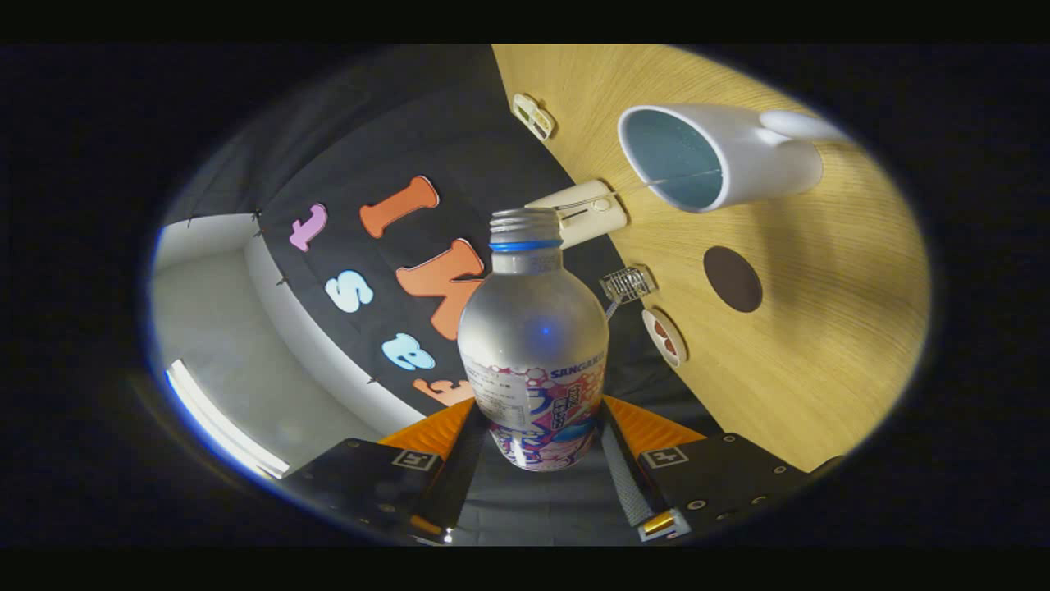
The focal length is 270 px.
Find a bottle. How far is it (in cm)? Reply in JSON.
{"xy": [534, 329], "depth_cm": 9.3}
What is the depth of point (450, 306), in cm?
93.3
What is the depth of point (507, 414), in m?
0.109
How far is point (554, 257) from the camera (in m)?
0.103
